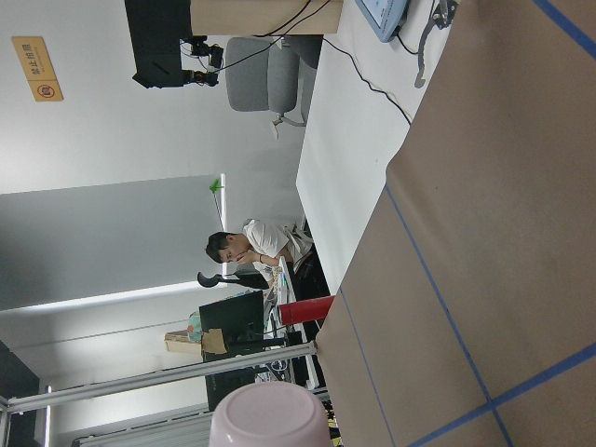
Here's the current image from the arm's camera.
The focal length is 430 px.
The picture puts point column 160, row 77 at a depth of 1184 millimeters.
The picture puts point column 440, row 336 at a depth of 684 millimeters.
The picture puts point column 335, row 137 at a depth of 1306 millimeters.
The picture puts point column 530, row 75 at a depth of 449 millimeters.
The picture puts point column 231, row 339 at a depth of 2214 millimeters.
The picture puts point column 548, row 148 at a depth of 440 millimeters.
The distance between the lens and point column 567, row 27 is 400 millimeters.
